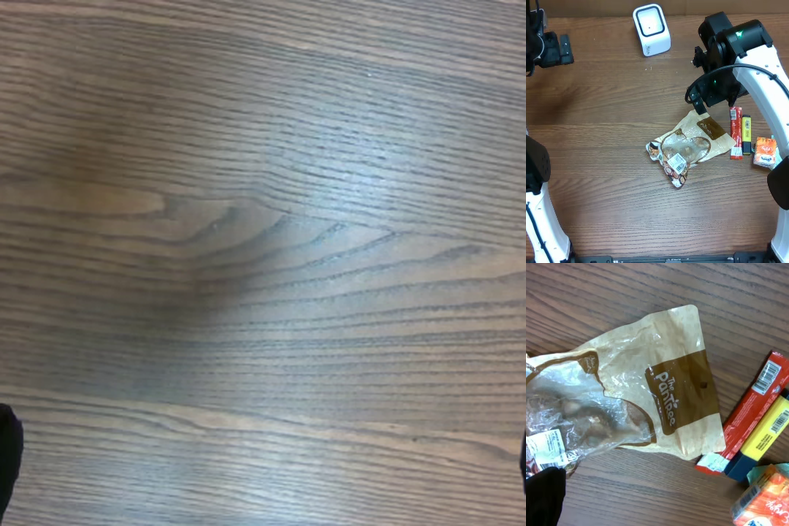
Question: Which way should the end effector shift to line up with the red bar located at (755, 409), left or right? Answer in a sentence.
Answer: To center on the red bar located at (755, 409), the arm must translate right.

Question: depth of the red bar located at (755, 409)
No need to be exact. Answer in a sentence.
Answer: The distance from the camera to the red bar located at (755, 409) is 24 centimeters.

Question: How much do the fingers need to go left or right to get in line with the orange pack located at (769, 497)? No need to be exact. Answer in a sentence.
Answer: The left/right displacement of the orange pack located at (769, 497) relative to the tool tip is 9 centimeters to the right.

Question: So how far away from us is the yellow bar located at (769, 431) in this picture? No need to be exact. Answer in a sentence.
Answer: The depth of the yellow bar located at (769, 431) is 25 centimeters.

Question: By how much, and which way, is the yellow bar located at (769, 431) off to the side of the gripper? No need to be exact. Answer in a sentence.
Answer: The side-to-side move that centers the gripper on the yellow bar located at (769, 431) is 9 centimeters to the right.

